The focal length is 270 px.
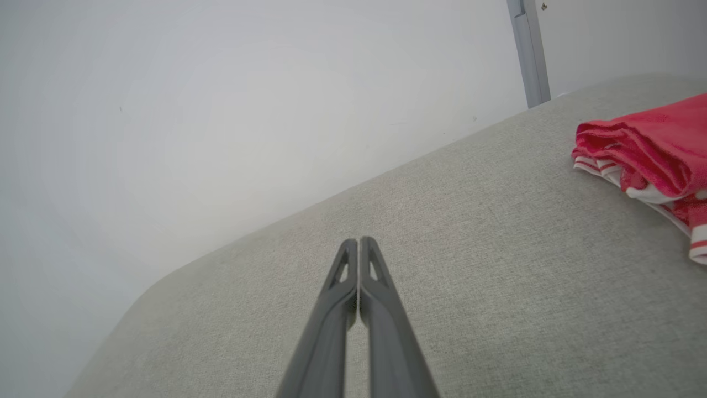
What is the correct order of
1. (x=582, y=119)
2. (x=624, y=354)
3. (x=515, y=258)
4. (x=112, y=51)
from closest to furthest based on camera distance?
1. (x=624, y=354)
2. (x=515, y=258)
3. (x=582, y=119)
4. (x=112, y=51)

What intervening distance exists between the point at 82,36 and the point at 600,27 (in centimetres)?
93.2

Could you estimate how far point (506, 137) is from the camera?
0.351 m

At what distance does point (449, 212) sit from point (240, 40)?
0.482 m

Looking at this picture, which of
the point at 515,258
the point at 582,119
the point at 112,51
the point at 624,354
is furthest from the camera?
the point at 112,51

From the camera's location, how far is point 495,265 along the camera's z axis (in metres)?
0.212

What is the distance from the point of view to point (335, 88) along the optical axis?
543 mm

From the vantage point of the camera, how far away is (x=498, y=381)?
161 mm

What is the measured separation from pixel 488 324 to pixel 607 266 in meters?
0.086

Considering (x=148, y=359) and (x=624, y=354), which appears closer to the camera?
(x=624, y=354)

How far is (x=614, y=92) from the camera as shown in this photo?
1.067ft

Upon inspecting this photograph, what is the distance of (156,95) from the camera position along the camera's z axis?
1.701 feet

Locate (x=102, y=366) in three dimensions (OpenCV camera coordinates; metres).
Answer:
(-0.437, 0.295, 0.448)

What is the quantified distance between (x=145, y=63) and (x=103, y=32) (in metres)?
0.076

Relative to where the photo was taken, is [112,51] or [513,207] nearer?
[513,207]

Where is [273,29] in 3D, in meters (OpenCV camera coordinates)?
(-0.146, -0.306, 0.490)

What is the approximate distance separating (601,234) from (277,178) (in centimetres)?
56.0

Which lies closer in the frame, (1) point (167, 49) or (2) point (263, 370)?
(2) point (263, 370)

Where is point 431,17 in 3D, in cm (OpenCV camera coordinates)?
(14.0, -32.4, 48.4)

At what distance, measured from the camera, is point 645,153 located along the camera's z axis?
166mm

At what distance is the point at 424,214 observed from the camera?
11.88 inches

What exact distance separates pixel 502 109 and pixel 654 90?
11.16 inches

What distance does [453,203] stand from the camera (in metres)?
0.292
